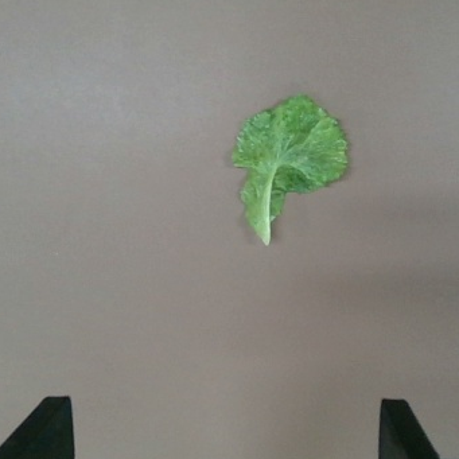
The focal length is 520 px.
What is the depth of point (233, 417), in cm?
68.0
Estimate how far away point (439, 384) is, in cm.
66.3
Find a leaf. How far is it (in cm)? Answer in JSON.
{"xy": [291, 146], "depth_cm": 60.4}
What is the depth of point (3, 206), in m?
0.639
